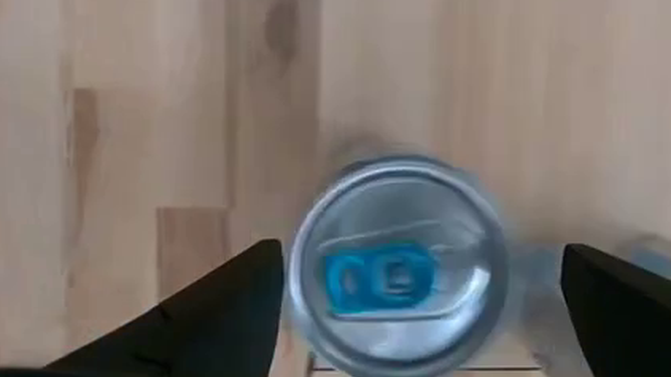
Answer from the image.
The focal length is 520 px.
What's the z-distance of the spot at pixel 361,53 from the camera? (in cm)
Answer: 28.1 cm
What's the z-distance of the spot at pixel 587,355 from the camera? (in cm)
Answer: 9.1 cm
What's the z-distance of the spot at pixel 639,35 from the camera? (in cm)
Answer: 27.5 cm
